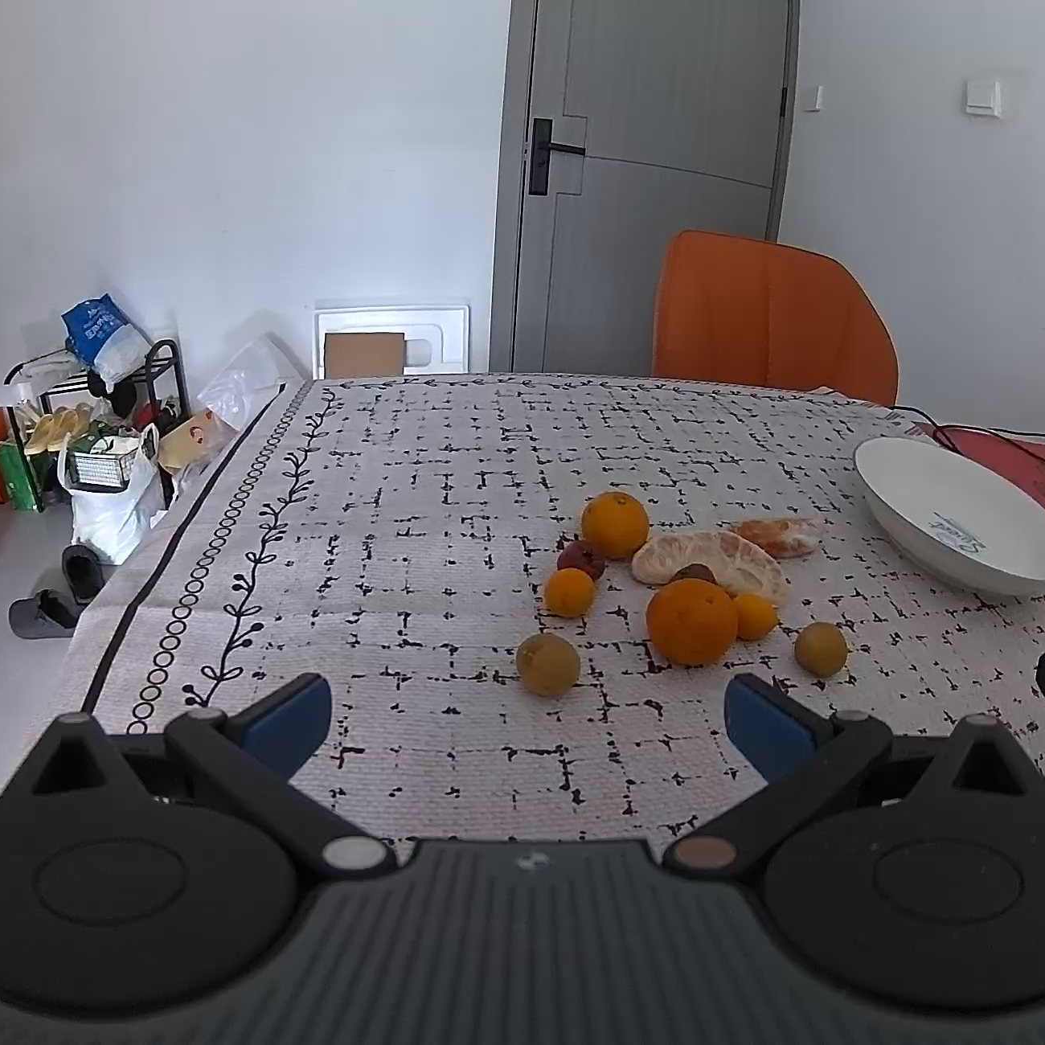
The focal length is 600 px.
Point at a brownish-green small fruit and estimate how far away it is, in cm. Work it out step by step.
Pixel: (547, 665)
Endpoints: (516, 665), (579, 665)
Apparent span = 579 - 516 = 63 px
Real span ~ 2.7 cm
Depth = focal length * real span / apparent span = 600 * 2.7 / 63 = 25.7 cm
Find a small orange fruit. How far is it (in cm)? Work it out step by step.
Pixel: (690, 618)
Endpoints: (692, 578), (692, 665)
Apparent span = 665 - 578 = 87 px
Real span ~ 4.0 cm
Depth = focal length * real span / apparent span = 600 * 4.0 / 87 = 27.6 cm
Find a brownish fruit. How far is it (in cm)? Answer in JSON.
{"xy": [820, 644], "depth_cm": 25.9}
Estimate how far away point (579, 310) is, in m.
1.69
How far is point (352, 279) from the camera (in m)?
1.56
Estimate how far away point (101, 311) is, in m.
1.34
